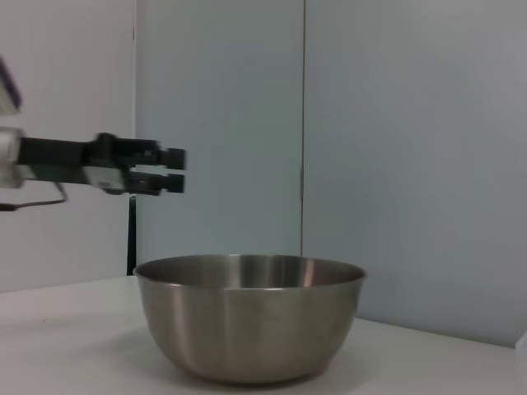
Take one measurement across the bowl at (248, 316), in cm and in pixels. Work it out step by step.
Physical span ≈ 18.7 cm
Edges: (146, 319), (352, 319)
Span in the image = 352 − 146 = 206 px
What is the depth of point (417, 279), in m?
0.645
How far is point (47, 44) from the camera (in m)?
0.822
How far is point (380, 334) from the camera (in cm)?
61.9
